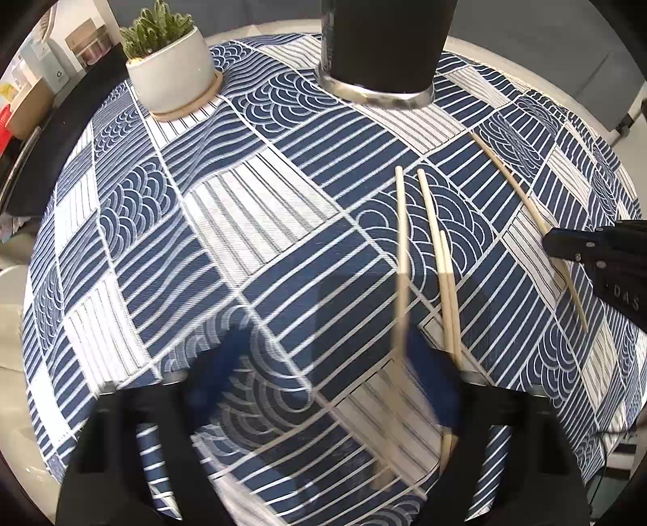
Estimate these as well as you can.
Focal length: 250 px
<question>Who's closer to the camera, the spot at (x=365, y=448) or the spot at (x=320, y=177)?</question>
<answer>spot at (x=365, y=448)</answer>
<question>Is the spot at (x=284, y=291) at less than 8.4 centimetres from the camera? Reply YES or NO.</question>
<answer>NO</answer>
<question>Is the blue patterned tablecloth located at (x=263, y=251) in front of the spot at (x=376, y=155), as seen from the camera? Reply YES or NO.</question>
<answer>YES</answer>
